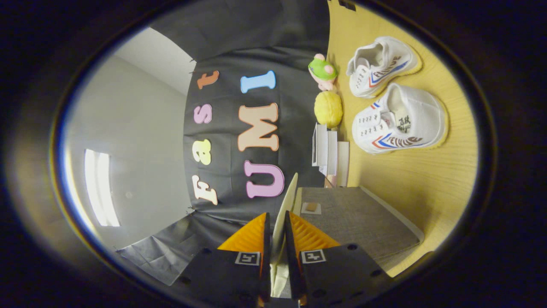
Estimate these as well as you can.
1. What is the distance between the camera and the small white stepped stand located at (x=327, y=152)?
46.0 cm
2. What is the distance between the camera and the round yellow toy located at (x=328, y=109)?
47.1 cm
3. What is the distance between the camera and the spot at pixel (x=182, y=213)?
134.2 cm
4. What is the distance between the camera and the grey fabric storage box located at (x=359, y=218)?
14.5 cm
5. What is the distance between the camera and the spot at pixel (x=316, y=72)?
46.6 cm
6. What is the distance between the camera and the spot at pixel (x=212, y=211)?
115.8 cm
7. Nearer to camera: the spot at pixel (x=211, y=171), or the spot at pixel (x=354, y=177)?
the spot at pixel (x=354, y=177)
